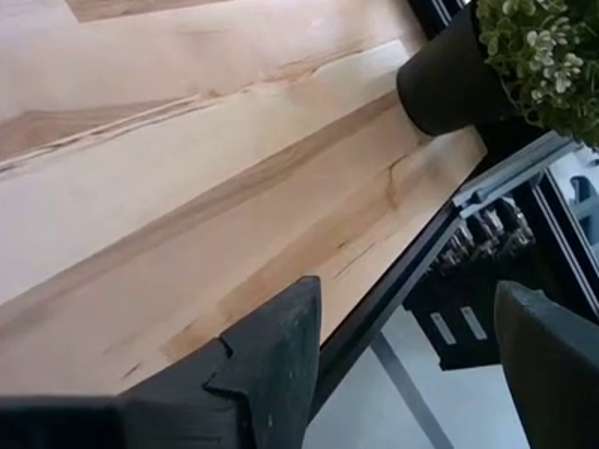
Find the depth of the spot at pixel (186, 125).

The spot at pixel (186, 125) sits about 24.1 centimetres away.

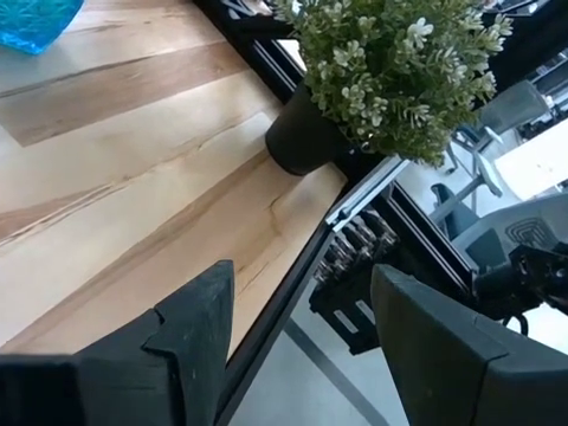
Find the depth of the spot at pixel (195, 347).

The spot at pixel (195, 347) sits about 6.7 centimetres away.

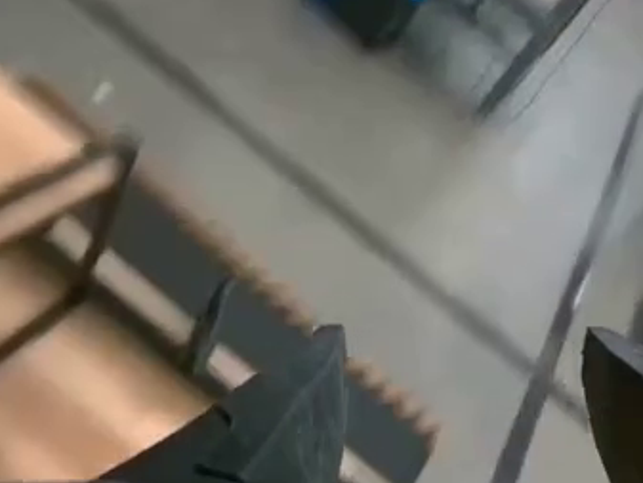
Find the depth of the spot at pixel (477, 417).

The spot at pixel (477, 417) sits about 176.4 centimetres away.

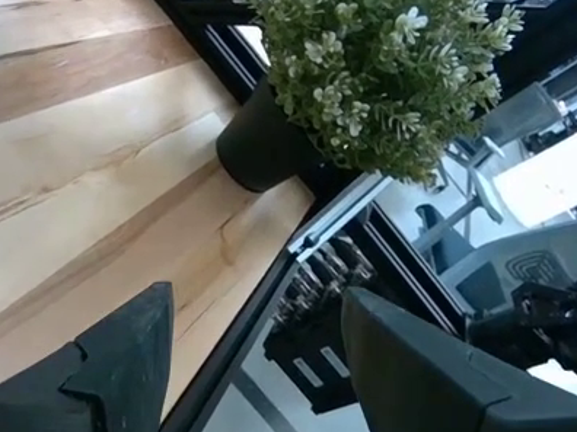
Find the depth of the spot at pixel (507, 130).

The spot at pixel (507, 130) sits about 457.7 centimetres away.

